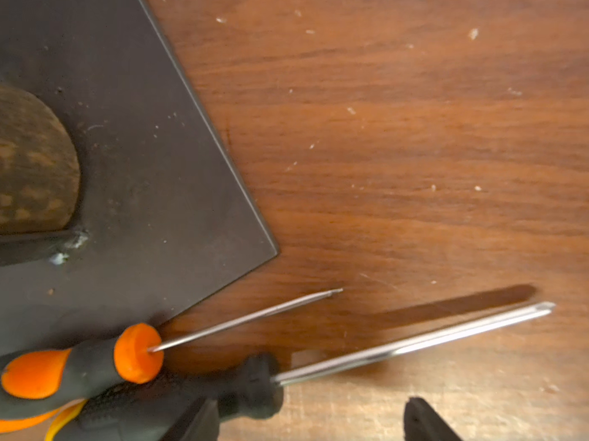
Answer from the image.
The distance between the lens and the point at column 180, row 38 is 11.1 centimeters.
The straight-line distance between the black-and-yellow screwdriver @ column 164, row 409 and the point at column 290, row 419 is 4.8 centimeters.
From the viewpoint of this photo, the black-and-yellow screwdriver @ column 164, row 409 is 9.7 centimeters away.
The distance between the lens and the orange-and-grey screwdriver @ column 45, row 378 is 9.9 centimeters.
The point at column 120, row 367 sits 10.0 centimeters from the camera.
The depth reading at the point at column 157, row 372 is 10.7 centimeters.
